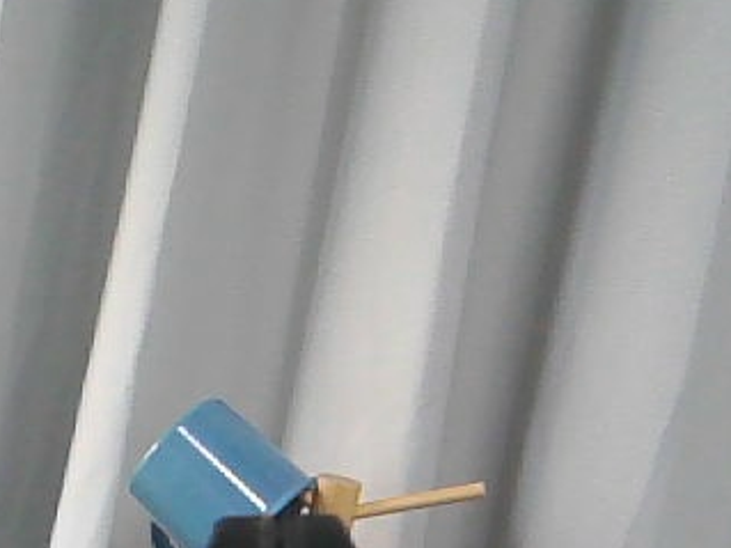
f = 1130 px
(1) 100 cm — is the surface at 111,177 closer than that to the camera?
Solution: yes
(2) Estimate the distance from the camera to the surface at 296,457.
Solution: 68.2 cm
(3) What is the Euclidean distance between the surface at 418,193 and the surface at 658,388?
Solution: 16.4 cm
(4) Any idea how far the surface at 688,397 is from the surface at 415,503?
Solution: 16.3 cm
(5) Please report the distance between the lens and the surface at 418,193.
Solution: 63.3 cm
(6) Could you check which is nearer to the camera, the surface at 40,257 or the surface at 688,397?
Solution: the surface at 688,397
(7) camera to the surface at 658,388 distance pls
Solution: 59.9 cm
(8) How far off is the surface at 415,503 from whoever took this picture?
Solution: 53.0 cm
